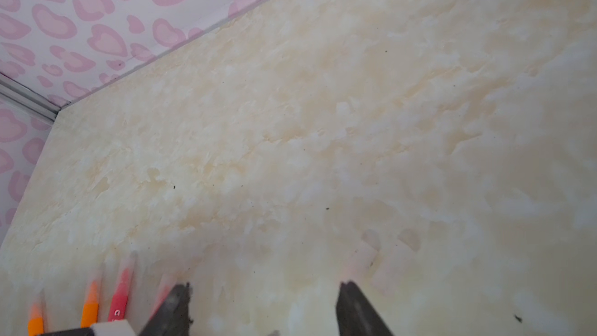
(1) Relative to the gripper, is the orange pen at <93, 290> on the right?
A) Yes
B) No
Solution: B)
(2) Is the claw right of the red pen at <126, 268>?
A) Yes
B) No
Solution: A)
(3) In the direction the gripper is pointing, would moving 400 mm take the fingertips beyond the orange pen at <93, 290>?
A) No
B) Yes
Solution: B)
